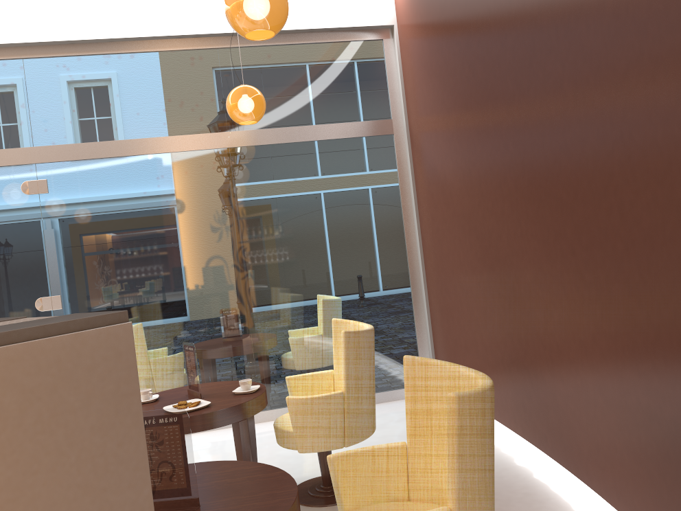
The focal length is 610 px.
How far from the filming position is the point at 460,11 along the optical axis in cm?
423

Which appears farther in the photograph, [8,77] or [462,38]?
[8,77]

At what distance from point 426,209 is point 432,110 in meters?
0.90

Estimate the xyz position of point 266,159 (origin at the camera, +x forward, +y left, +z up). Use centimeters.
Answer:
(555, 67, 87)

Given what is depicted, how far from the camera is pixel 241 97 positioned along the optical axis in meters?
4.44

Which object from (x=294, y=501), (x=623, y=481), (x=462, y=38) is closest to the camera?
(x=294, y=501)

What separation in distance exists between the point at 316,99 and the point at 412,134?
95 cm

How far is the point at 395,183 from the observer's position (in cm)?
576

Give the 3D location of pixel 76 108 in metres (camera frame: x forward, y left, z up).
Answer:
(5.26, 2.28, 1.27)

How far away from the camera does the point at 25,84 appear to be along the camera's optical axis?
5188 mm

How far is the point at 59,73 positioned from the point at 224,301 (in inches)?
95.4

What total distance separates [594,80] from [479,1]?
157 centimetres

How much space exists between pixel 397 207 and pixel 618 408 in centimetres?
331

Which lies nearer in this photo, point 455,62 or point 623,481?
point 623,481

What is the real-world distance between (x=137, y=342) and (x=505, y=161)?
11.4 feet

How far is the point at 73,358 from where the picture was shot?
1.71 ft

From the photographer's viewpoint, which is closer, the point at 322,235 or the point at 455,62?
the point at 455,62

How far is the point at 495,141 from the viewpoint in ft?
12.8

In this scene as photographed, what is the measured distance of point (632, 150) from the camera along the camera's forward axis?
234cm

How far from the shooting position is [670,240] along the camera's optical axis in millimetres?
2132

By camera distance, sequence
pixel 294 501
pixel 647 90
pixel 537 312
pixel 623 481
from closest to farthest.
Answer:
pixel 294 501, pixel 647 90, pixel 623 481, pixel 537 312

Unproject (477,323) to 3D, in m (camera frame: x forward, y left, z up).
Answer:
(4.60, -1.04, -0.51)

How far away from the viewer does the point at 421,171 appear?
548 cm
